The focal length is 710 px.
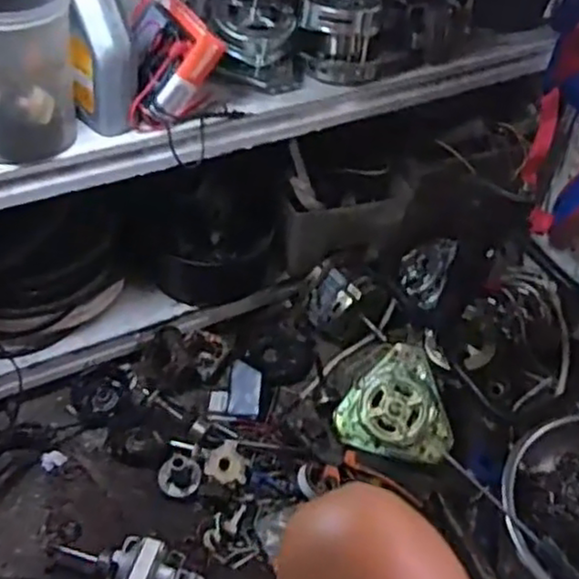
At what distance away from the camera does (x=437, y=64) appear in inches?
40.90

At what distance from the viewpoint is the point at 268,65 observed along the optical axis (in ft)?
3.113

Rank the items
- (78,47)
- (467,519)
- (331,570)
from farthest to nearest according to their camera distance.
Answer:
(467,519) > (78,47) > (331,570)

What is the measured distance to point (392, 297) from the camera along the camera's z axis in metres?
1.198

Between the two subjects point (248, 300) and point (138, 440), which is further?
point (248, 300)

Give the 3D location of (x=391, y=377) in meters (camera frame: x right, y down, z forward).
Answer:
(0.147, 0.128, 1.020)

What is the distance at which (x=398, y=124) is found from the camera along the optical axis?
47.10 inches

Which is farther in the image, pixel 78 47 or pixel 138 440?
pixel 138 440

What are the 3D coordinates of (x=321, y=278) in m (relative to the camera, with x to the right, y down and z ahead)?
(0.052, -0.018, 1.144)

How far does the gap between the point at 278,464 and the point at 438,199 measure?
1.717 feet

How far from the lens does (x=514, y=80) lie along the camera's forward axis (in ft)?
3.817

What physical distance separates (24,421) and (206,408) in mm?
261

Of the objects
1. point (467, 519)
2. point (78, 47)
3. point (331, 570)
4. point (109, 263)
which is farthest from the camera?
point (109, 263)

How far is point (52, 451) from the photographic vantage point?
1009mm

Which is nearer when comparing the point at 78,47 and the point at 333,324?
the point at 78,47

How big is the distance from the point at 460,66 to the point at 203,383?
626 mm

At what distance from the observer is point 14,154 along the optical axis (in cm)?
80.2

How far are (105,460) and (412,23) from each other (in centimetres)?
77.8

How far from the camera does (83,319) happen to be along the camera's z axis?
109.7 centimetres

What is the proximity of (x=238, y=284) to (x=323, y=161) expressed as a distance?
25.0 cm

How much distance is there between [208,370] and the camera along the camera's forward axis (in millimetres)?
1126

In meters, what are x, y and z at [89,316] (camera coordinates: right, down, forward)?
(-0.312, 0.043, 1.100)

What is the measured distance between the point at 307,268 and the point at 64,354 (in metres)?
0.410
